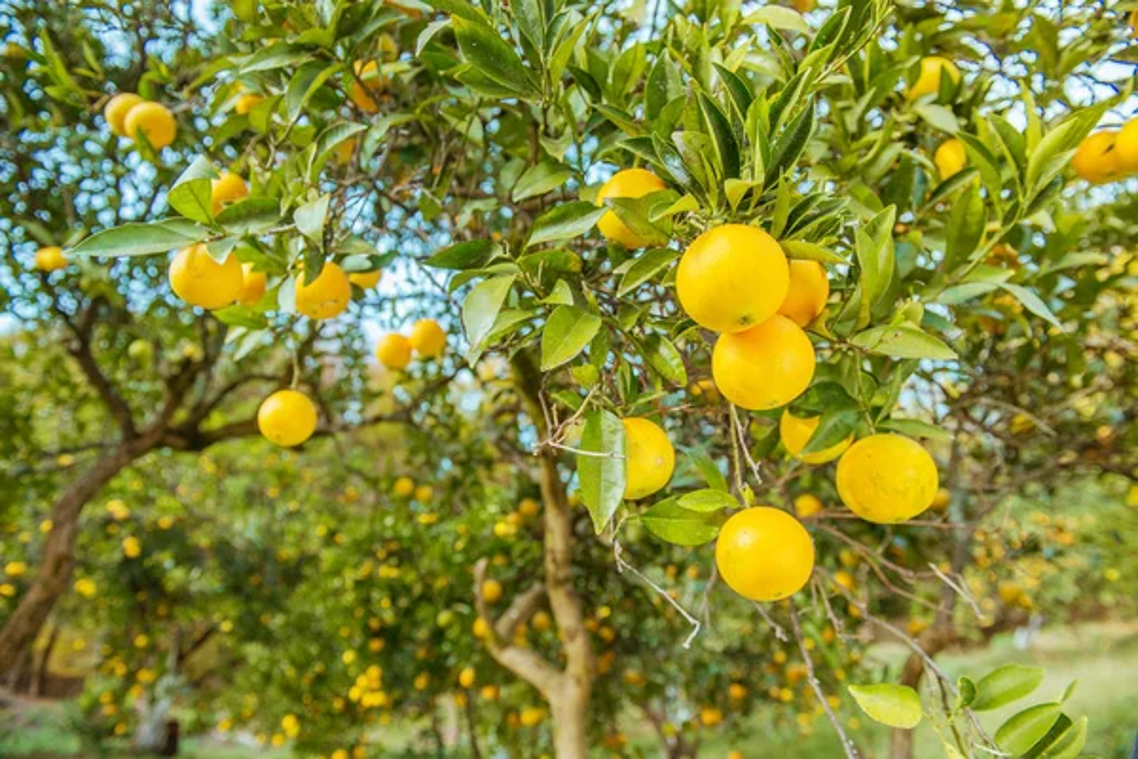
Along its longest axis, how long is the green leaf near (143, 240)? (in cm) 10.8 centimeters
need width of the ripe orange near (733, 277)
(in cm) 7.0 centimeters
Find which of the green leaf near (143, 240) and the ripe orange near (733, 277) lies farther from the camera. the green leaf
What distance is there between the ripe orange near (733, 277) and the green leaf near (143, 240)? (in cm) 46.5 centimeters
